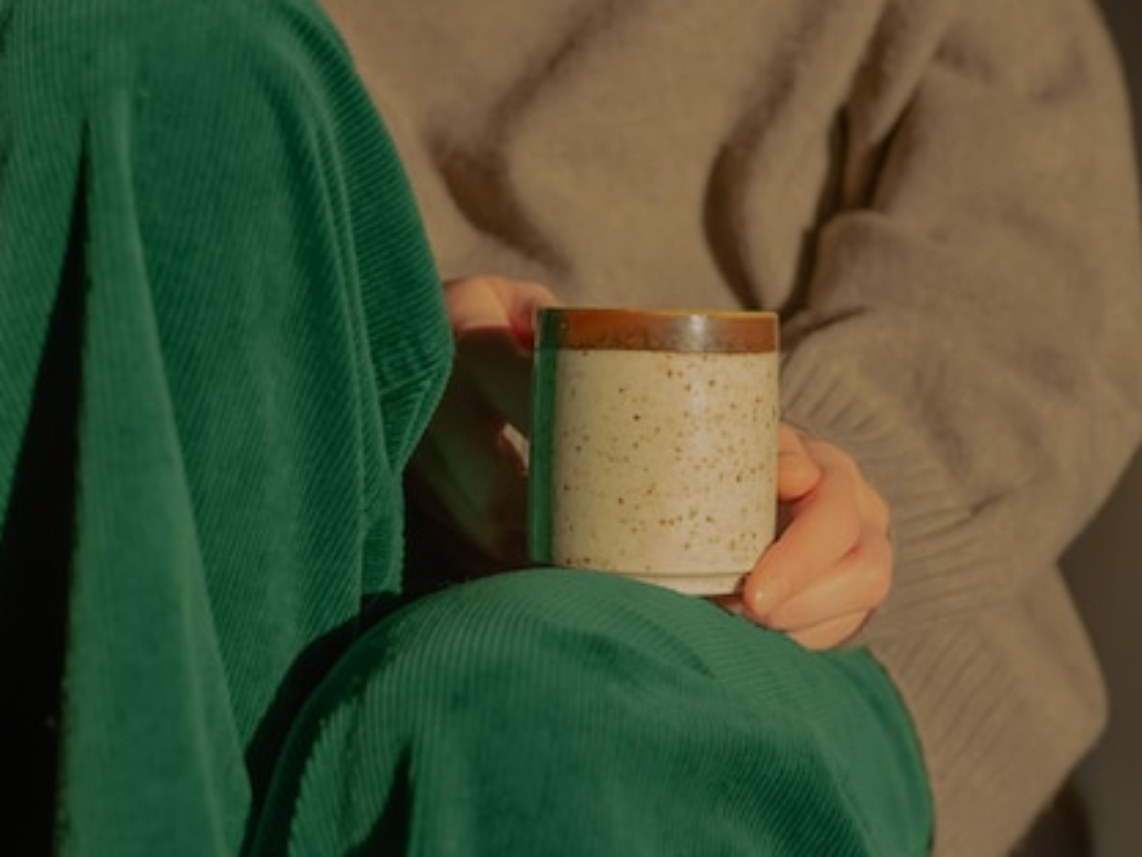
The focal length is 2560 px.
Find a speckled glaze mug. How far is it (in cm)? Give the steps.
Position in the image: (655, 444)
Edge pixels: (647, 310), (664, 584)
Apparent size = √((664 − 647)² + (584 − 310)²) = 275 px
True size ≈ 9.3 cm
Distance from the camera = focal length × true size / apparent size = 2560 × 9.3 / 275 = 86.6 cm
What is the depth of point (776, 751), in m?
0.791
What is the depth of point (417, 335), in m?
0.831
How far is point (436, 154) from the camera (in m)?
1.213
